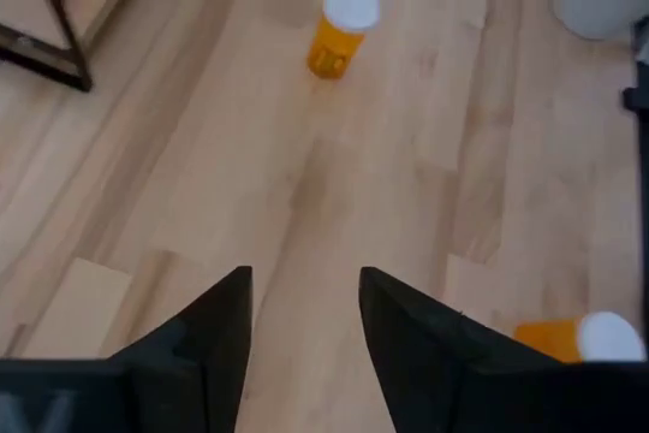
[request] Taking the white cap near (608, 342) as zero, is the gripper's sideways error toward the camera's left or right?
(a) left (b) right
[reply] a
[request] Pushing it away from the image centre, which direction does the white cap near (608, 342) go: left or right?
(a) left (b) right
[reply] b
